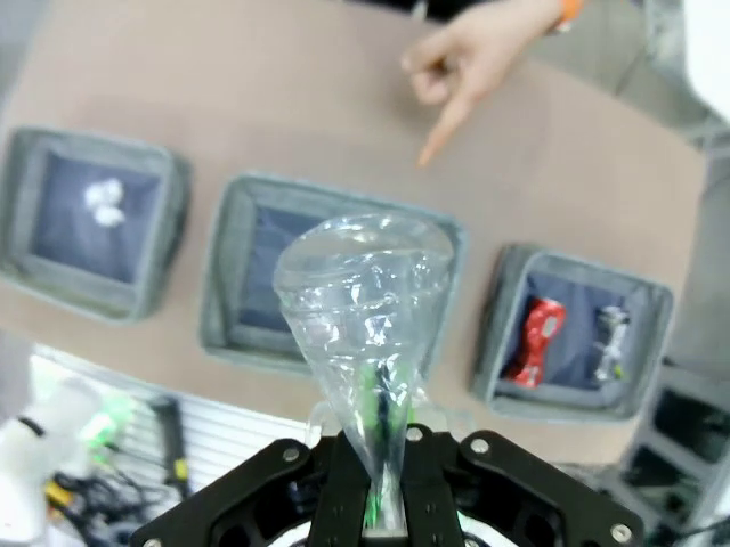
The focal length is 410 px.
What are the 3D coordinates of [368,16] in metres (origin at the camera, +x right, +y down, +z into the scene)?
(0.009, -0.376, 0.501)

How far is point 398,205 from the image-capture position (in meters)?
0.45

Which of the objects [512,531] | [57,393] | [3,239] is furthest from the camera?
[57,393]

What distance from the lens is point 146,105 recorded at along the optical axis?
491mm

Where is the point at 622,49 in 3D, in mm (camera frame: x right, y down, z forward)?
(1191, -1080, 1427)

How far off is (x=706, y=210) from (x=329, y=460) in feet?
7.48

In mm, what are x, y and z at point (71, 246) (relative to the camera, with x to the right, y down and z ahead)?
(-421, -55, 499)

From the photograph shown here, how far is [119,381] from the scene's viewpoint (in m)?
0.67

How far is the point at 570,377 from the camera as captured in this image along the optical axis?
23.08 inches

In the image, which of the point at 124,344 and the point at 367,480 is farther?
the point at 124,344

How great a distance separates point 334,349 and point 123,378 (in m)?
0.72

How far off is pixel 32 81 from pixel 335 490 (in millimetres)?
752

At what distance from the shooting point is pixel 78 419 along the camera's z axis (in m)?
0.59

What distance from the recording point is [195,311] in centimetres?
53.1

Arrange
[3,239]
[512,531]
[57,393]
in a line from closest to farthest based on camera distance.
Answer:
[512,531] → [3,239] → [57,393]

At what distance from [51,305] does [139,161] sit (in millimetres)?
264

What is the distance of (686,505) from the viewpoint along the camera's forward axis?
1388 mm

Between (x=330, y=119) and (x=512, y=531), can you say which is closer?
(x=512, y=531)

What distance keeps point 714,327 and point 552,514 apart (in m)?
2.43

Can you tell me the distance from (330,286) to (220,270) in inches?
16.62

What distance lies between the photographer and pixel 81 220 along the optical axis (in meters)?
0.50

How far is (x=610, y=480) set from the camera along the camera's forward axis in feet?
4.95
